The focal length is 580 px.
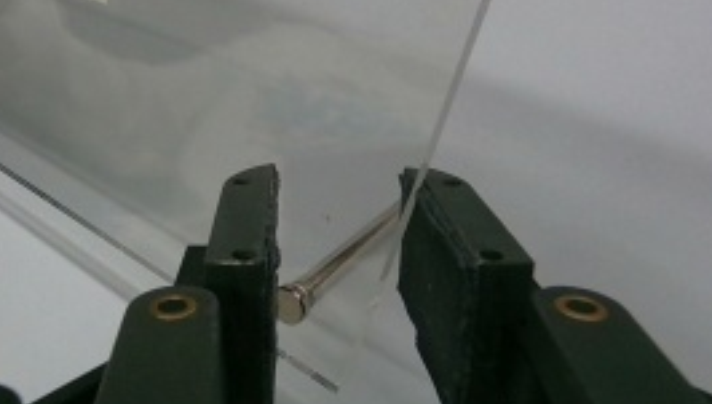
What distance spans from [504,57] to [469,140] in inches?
1.44

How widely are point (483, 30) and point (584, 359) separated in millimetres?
157

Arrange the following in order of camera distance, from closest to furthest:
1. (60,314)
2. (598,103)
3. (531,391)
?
(531,391) → (60,314) → (598,103)

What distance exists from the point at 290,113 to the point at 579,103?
0.089 meters

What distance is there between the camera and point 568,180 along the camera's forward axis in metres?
0.169

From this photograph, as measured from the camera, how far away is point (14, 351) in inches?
5.75

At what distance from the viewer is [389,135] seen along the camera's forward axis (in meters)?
0.179

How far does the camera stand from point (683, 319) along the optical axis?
147mm

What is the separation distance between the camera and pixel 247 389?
78mm

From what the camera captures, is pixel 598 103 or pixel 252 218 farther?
pixel 598 103

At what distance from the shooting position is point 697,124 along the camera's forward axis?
17.8 centimetres

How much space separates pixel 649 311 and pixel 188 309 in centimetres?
12.0

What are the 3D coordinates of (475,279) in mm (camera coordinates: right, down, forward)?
(15, 10, 75)

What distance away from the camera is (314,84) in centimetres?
19.1

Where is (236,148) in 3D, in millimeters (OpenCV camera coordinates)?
(-40, -18, 190)

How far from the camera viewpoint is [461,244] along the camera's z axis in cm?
8.1

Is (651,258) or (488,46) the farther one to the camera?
(488,46)

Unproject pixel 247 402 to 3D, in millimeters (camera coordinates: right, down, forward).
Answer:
(-15, 27, 78)

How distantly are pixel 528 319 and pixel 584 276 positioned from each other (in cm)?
8.7

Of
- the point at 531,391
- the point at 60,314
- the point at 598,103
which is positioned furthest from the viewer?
the point at 598,103

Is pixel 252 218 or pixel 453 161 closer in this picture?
pixel 252 218

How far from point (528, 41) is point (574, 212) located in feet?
0.216

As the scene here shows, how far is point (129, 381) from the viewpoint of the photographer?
5.6cm
